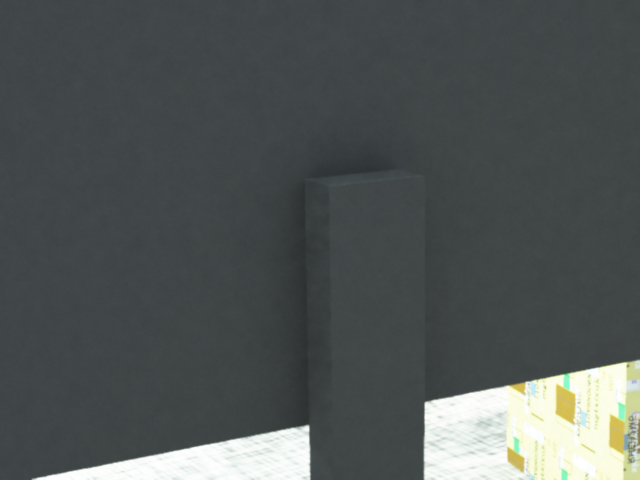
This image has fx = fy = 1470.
### Is the surface at 299,443 or is the surface at 608,418 the farther one from the camera?
The surface at 299,443

### In three-dimensional space, how far apart are the surface at 180,363 and the surface at 540,27? Answer in centimetres.
26.4 centimetres

### How much distance separates the camera from the surface at 540,27? Answer in centimetres.
79.0 centimetres

### Let me know the depth of the surface at 315,337. Answer in centimetres.
74.4 centimetres

### What depth would a depth sensor at the camera report for the surface at 295,384? Answer in centimetres.
75.6 centimetres

### depth of the surface at 456,235
Answer in centimetres.
78.7 centimetres

